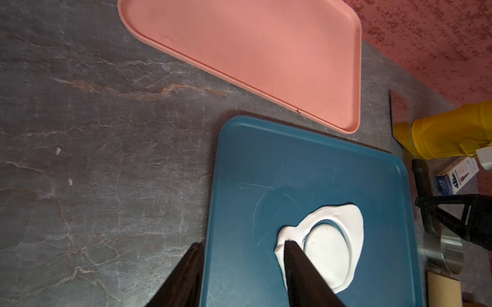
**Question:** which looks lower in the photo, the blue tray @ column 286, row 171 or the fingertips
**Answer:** In the photo, the fingertips appear lower than the blue tray @ column 286, row 171.

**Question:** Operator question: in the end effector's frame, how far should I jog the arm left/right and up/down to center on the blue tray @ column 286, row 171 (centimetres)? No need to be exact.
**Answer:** Go 6 centimetres right and 4 centimetres down.

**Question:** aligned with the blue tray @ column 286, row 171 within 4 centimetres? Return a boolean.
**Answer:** False

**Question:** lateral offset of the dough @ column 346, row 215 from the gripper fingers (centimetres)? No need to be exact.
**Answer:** For the dough @ column 346, row 215: 16 centimetres right.

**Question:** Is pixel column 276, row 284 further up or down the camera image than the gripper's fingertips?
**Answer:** In the camera image, pixel column 276, row 284 appears further down.

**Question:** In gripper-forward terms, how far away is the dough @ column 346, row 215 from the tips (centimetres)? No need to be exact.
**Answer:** Estimated 13 centimetres.

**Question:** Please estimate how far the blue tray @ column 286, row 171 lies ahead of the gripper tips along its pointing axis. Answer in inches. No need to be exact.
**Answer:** Roughly 6 inches ahead of the tips.

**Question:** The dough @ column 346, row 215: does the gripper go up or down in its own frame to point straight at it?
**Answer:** It's down.

